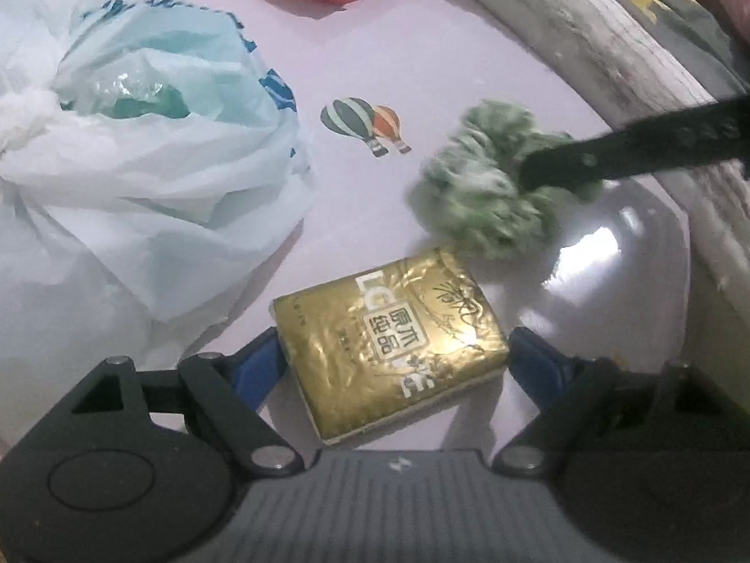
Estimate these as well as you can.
Guess how far the tied plastic bag is from the lens. Give it in centimetres. Return JSON.

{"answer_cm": 10.5}

Give the true size of the gold packet @ 377,343 along its longest axis. Give it in centimetres. Return JSON.

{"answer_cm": 6.7}

Between the tied plastic bag @ 126,164 and the gold packet @ 377,343, what's the distance? Give it in centimetres. Return JSON.

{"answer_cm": 9.4}

What's the camera depth reading for the gold packet @ 377,343? Give it in centimetres. Return JSON.

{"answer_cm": 12.8}

